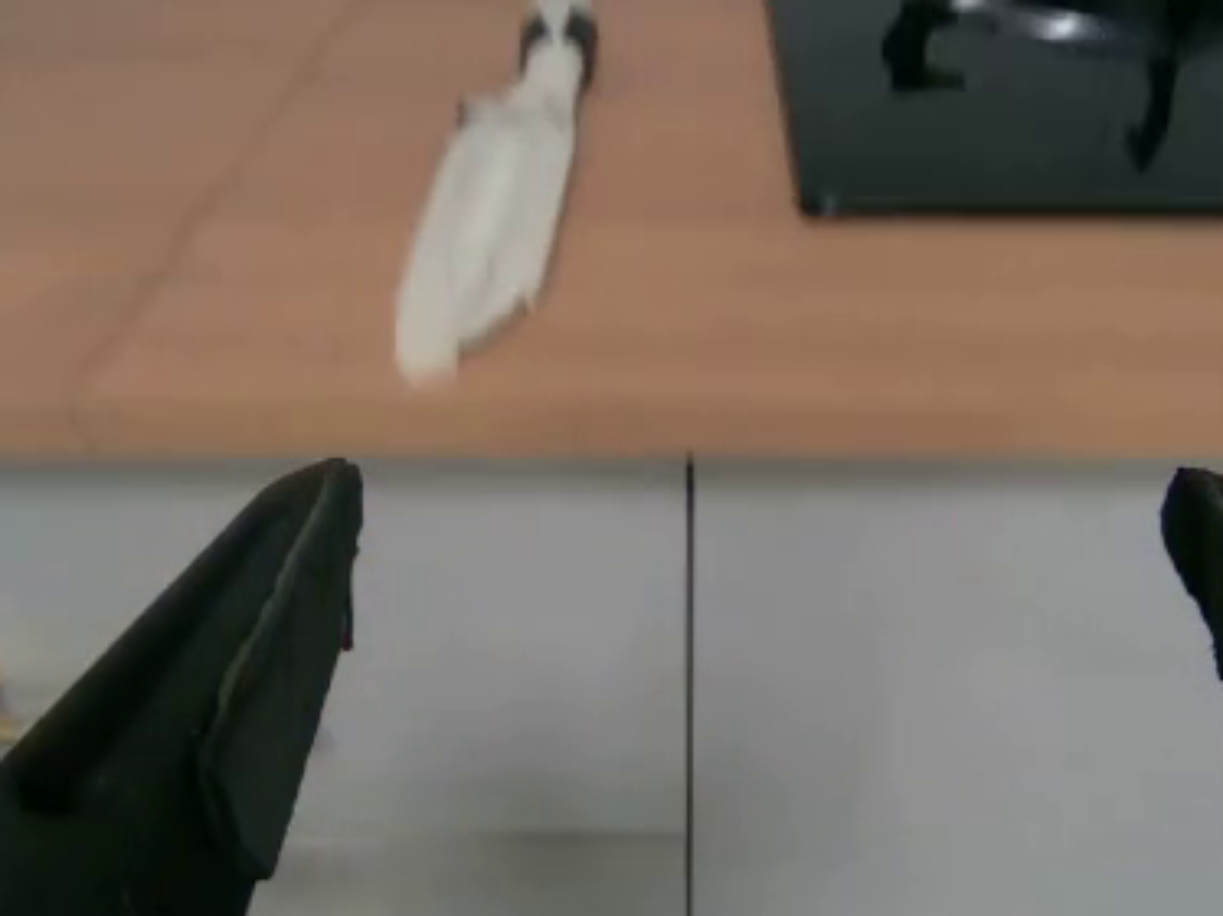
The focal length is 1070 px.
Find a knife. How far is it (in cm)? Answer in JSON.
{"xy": [495, 224], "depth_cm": 27.6}
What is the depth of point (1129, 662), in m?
0.326
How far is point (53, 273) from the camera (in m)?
0.277
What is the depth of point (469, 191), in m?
0.282
